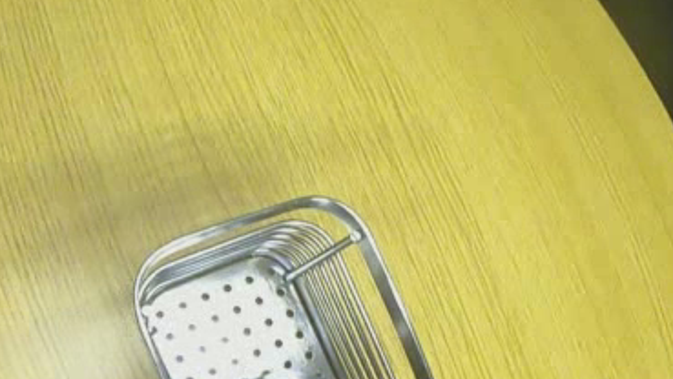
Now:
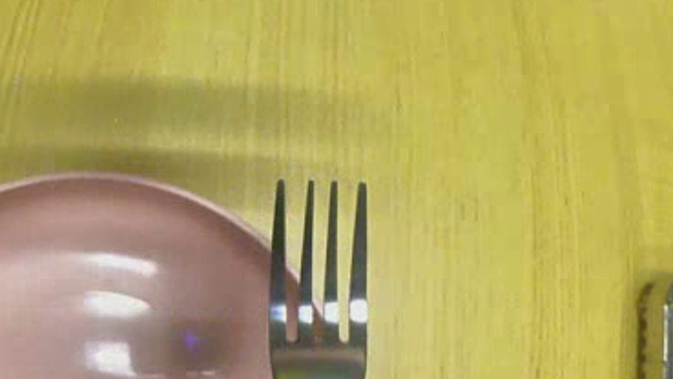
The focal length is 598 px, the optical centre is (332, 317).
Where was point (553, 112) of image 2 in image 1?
out of view
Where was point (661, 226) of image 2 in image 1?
[155, 210]
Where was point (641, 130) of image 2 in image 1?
[94, 111]
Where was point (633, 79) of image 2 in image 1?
[76, 53]
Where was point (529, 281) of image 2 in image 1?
out of view
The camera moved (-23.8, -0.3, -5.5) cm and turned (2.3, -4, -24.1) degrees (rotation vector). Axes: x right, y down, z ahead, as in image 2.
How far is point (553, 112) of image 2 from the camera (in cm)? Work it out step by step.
In image 1: out of view, so can't triangulate
Depth ≈ 30.4 cm
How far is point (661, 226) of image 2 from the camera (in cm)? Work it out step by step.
In image 1: (155, 210)
Lens distortion: too large to triangulate
Depth ≈ 32.6 cm
